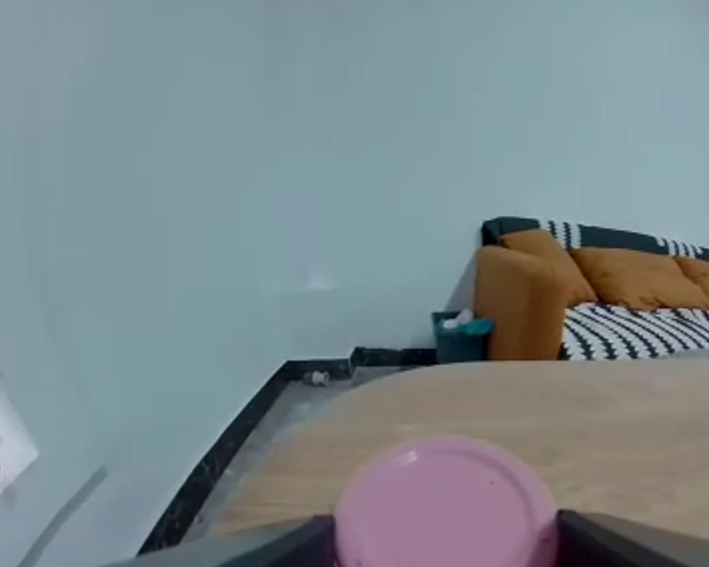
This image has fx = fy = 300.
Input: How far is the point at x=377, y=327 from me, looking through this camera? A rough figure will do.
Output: roughly 1245 mm
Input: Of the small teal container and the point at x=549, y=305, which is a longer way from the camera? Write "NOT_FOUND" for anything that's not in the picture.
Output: the small teal container
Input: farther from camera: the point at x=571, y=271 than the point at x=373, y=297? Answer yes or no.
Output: no
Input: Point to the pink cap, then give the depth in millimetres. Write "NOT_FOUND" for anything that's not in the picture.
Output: x=445, y=539, 66 mm
